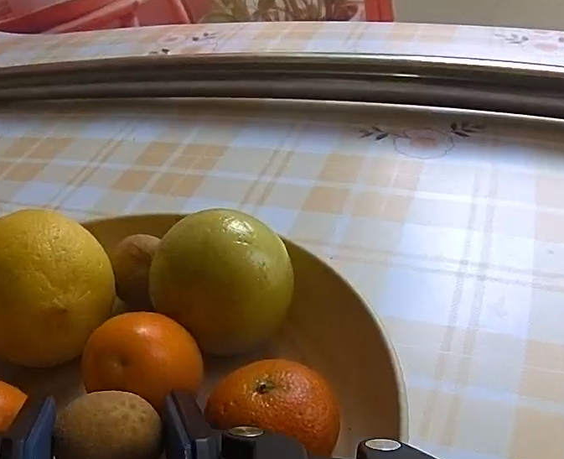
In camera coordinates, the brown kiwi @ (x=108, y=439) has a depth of 12 centimeters.
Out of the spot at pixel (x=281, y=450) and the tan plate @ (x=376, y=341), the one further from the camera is the tan plate @ (x=376, y=341).
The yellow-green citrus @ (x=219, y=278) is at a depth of 19 centimeters.
